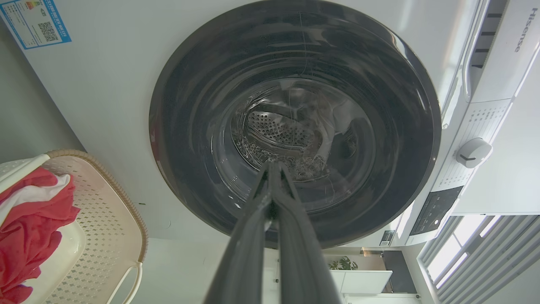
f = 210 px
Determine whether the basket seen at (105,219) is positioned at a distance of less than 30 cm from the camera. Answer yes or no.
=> No
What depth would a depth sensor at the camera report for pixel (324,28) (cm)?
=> ~24.3 cm
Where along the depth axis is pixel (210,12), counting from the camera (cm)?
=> ~26.3 cm
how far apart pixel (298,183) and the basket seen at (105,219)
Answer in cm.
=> ~42.1 cm
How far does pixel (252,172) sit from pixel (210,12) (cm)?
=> ~29.7 cm
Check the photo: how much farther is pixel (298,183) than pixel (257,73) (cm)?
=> ~15.9 cm
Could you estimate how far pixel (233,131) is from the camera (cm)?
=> ~39.7 cm
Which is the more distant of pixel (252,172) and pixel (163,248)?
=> Pixel (163,248)
